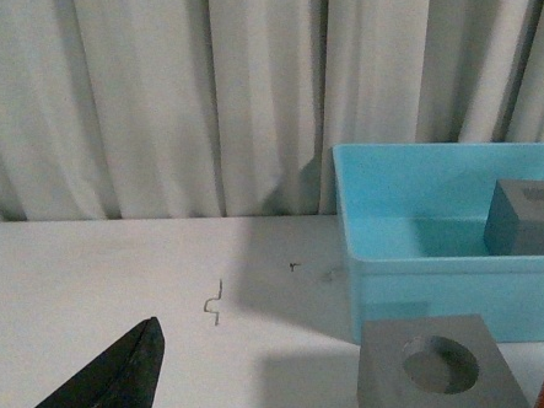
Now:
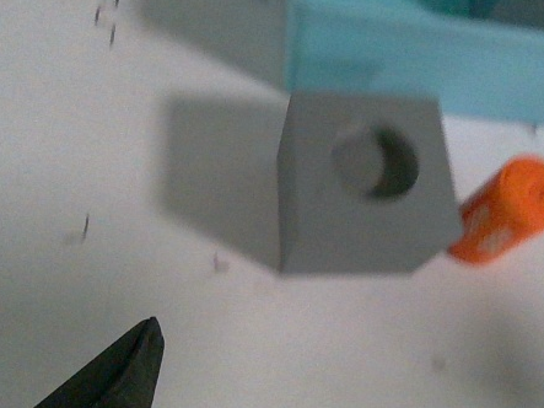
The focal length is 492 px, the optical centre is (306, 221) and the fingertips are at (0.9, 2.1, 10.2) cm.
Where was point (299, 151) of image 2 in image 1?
[375, 361]
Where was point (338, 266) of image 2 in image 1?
out of view
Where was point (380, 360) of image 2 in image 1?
out of view
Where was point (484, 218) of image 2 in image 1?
out of view
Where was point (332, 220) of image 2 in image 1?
out of view
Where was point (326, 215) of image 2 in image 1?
out of view
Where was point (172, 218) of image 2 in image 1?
out of view
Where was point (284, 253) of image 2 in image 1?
out of view
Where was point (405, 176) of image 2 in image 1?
[469, 374]
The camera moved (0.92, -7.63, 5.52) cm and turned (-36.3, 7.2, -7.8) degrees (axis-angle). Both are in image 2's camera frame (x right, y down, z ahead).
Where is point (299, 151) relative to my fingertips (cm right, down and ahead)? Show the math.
Match in image 1: (375, 361)
Lens distortion: small
Corrected for the turn = (375, 361) rotated by (36.3, -7.2, 7.8) degrees = (314, 43)
Disparity in y = 43 − 151 = -108 px
Pixels from centre = 43 − 221 = -178 px
Depth = (focal length × move down − pixels from centre × move ahead) ÷ disparity = (492 × (-7.63) − (-178) × 5.52) ÷ (-108) = (-3753.96 − (-982.56)) ÷ (-108) = -2771.4 ÷ (-108) = 25.7 cm
Right of the camera = (x − centre x) × depth ÷ focal length = (299 − 306) × 25.7 ÷ 492 = -0.4 cm
Down from the camera = (y − centre y) × depth ÷ focal length = (151 − 221) × 25.7 ÷ 492 = -3.7 cm
From the fingertips = (right, down, depth) − fingertips = (-0.4, -3.7, 25.7) − (0.9, 2.1, 10.2) = (-1.3, -5.8, 15.5) cm
Between the fingers? no
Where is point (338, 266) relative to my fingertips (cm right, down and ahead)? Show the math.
Match in image 1: out of view, so can't triangulate
Depth by eye ≈ 30.1 cm
Right of the camera = (x − centre x) × depth ÷ focal length = (338 − 306) × 30.1 ÷ 492 = 2.0 cm
Down from the camera = (y − centre y) × depth ÷ focal length = (266 − 221) × 30.1 ÷ 492 = 2.8 cm
From the fingertips = (right, down, depth) − fingertips = (2.0, 2.8, 30.1) − (0.9, 2.1, 10.2) = (1.1, 0.7, 19.9) cm
Between the fingers? no
